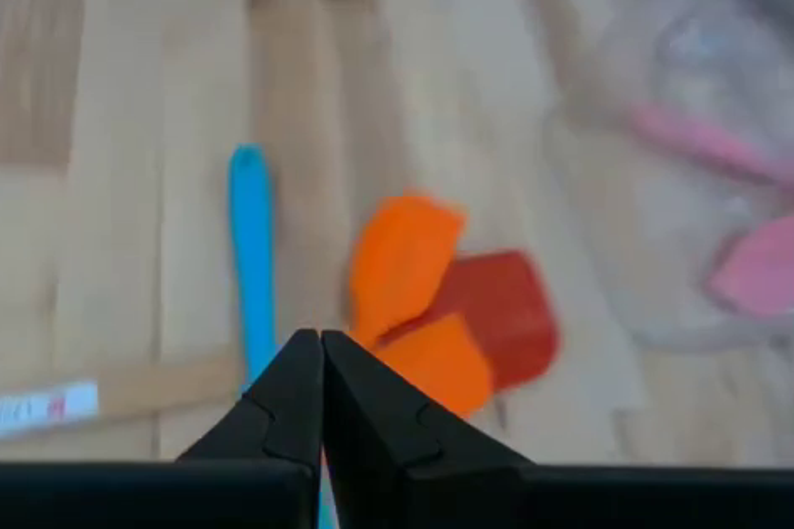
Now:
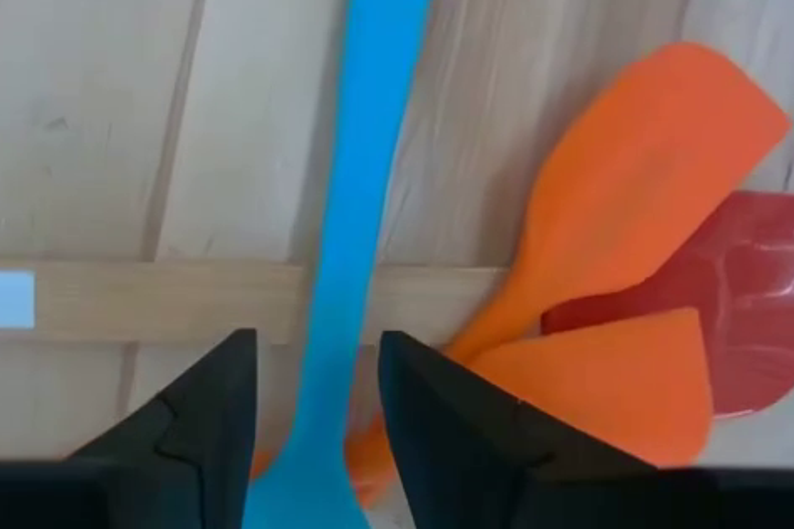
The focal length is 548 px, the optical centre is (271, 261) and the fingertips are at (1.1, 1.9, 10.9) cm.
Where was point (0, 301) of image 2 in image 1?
[78, 400]
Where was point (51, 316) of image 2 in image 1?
[108, 401]
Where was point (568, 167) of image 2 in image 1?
[363, 261]
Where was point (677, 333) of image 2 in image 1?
[452, 326]
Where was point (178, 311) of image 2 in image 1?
[179, 383]
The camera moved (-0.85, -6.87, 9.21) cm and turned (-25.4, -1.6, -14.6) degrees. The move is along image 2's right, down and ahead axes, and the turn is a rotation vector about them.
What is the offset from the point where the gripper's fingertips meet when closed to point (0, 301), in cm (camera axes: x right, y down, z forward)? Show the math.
Same point in image 1: (78, 400)
Lens distortion: small
Without the rotation = (78, 400) rotated by (25.4, 1.6, 14.6) degrees = (96, 104)
Shift in y = 104 - 301 = -197 px
Pixels from centre = 104 - 261 = -157 px
Depth = (focal length * move down - pixels from centre * move ahead) / shift = (548 * (-6.87) - (-157) * 9.21) / (-197) = (-3764.76 - (-1445.97)) / (-197) = -2318.79 / (-197) = 11.8 cm
Right of the camera = (x - centre x) * depth / focal length = (0 - 271) * 11.8 / 548 = -5.8 cm
Down from the camera = (y - centre y) * depth / focal length = (301 - 261) * 11.8 / 548 = 0.9 cm
From the fingertips = (right, down, depth) - fingertips = (-5.8, 0.9, 11.8) - (1.1, 1.9, 10.9) = (-6.9, -1.0, 0.9) cm
Between the fingers? no
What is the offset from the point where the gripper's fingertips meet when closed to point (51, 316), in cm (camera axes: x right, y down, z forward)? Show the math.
Same point in image 1: (108, 401)
Lens distortion: small
Without the rotation = (108, 401) rotated by (25.4, 1.6, 14.6) degrees = (125, 112)
Shift in y = 112 - 316 = -204 px
Pixels from centre = 112 - 261 = -149 px
Depth = (focal length * move down - pixels from centre * move ahead) / shift = (548 * (-6.87) - (-149) * 9.21) / (-204) = (-3764.76 - (-1372.29)) / (-204) = -2392.47 / (-204) = 11.7 cm
Right of the camera = (x - centre x) * depth / focal length = (51 - 271) * 11.7 / 548 = -4.7 cm
Down from the camera = (y - centre y) * depth / focal length = (316 - 261) * 11.7 / 548 = 1.2 cm
From the fingertips = (right, down, depth) - fingertips = (-4.7, 1.2, 11.7) - (1.1, 1.9, 10.9) = (-5.8, -0.7, 0.8) cm
Between the fingers? no
